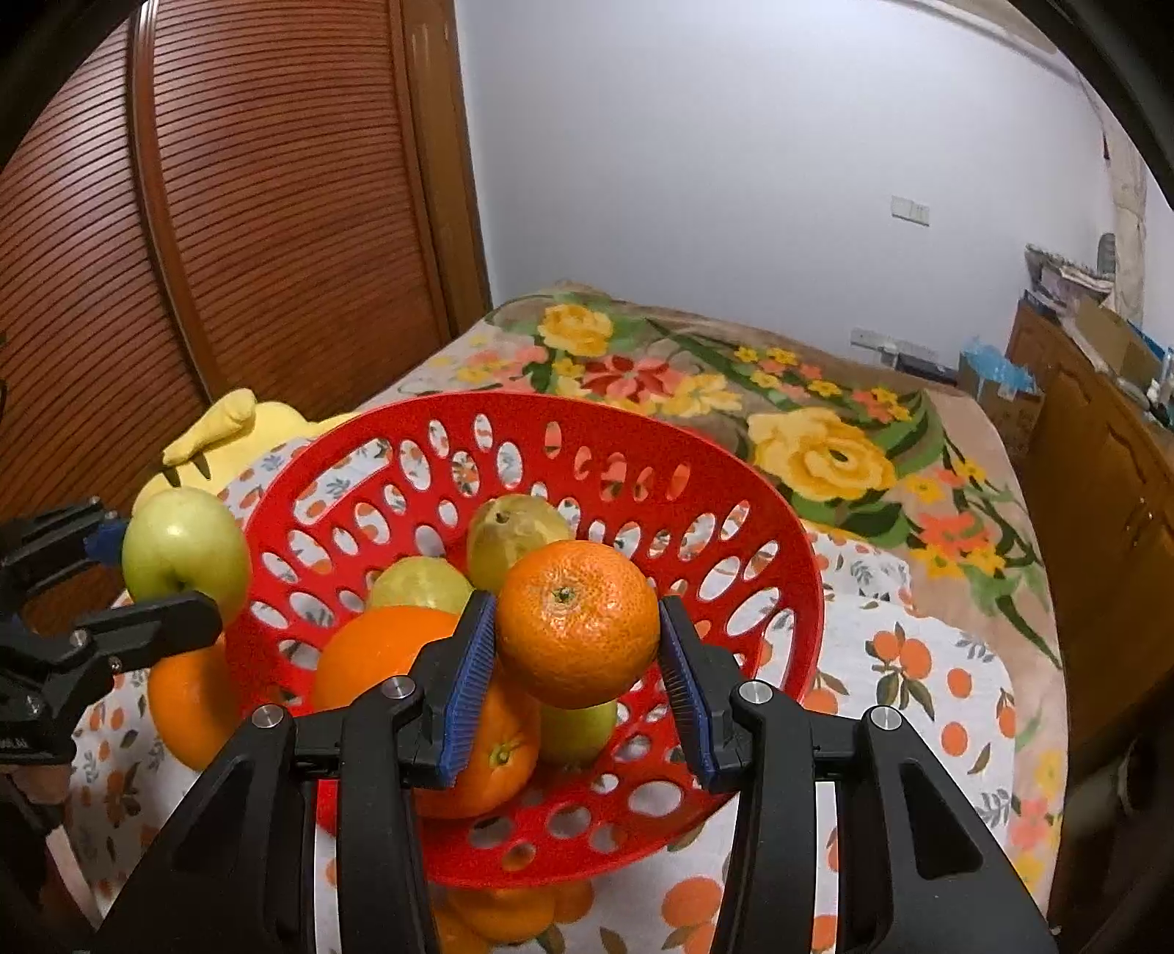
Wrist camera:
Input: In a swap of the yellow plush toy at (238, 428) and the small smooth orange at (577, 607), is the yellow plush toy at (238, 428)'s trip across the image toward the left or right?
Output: right
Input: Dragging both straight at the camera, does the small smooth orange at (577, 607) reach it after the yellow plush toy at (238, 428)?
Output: no
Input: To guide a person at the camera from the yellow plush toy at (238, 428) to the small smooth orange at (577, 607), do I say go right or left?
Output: right
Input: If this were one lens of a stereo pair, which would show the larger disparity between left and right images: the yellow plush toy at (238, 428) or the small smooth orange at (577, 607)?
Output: the small smooth orange
